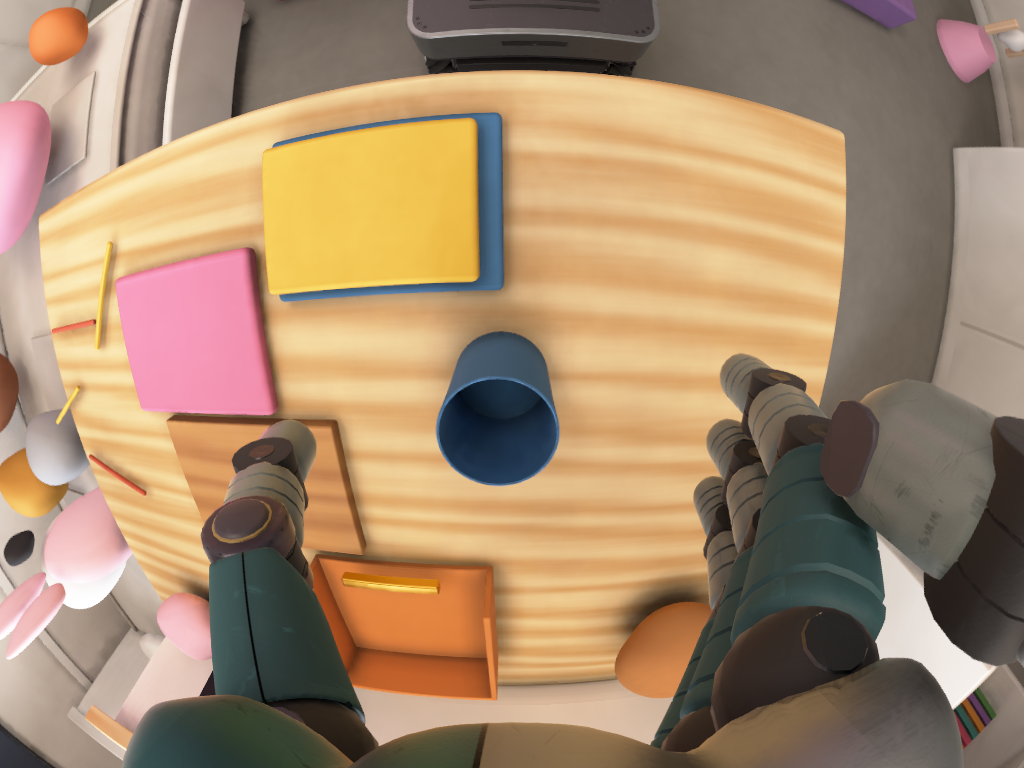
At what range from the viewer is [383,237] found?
312 millimetres

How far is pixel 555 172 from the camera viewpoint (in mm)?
327

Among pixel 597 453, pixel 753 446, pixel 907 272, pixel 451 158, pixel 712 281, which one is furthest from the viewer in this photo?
pixel 907 272

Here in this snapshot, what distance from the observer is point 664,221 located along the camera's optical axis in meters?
0.34

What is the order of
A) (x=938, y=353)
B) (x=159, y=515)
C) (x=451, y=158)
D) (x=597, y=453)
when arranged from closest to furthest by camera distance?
(x=451, y=158), (x=597, y=453), (x=159, y=515), (x=938, y=353)

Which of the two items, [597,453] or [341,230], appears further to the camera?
[597,453]

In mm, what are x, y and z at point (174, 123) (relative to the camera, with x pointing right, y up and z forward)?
(-791, 611, 584)

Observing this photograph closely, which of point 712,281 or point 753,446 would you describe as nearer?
point 753,446

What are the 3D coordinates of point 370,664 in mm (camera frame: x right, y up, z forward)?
(-222, -440, 510)

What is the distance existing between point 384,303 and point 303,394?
13.9 cm

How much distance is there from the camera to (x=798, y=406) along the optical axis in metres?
0.12

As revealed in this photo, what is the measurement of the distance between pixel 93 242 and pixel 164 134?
0.52 metres

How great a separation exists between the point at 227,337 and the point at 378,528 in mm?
283

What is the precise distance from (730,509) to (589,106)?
0.34 metres

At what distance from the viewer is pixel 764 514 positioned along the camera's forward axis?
0.275 feet

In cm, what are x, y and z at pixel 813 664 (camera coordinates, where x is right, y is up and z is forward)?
(4.2, -3.9, 3.6)

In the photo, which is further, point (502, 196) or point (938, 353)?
point (938, 353)

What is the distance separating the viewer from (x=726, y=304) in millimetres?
366

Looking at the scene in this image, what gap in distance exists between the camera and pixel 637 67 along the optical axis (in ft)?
2.77

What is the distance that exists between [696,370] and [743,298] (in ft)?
0.30

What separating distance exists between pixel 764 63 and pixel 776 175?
3.392 ft

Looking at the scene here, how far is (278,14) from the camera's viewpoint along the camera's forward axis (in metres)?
0.74

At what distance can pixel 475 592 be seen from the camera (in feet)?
1.58
